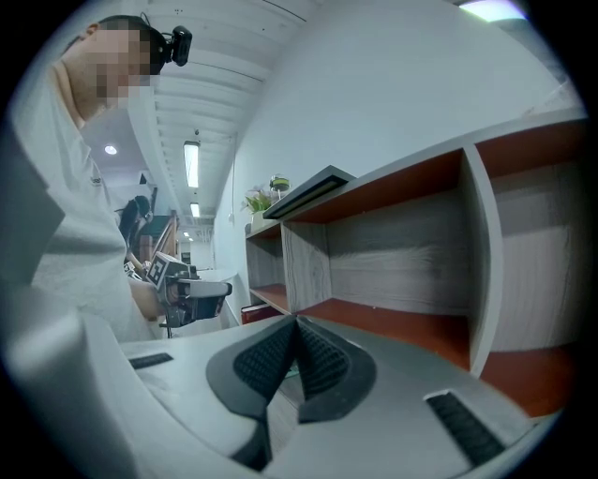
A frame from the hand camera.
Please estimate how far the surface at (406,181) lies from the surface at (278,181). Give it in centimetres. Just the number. 37
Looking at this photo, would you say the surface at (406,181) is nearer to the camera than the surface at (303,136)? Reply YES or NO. YES
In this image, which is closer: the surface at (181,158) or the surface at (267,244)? surface at (267,244)
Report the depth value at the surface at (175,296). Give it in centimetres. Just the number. 21
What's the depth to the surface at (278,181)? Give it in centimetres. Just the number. 44
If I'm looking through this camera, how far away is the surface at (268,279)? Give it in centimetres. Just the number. 58
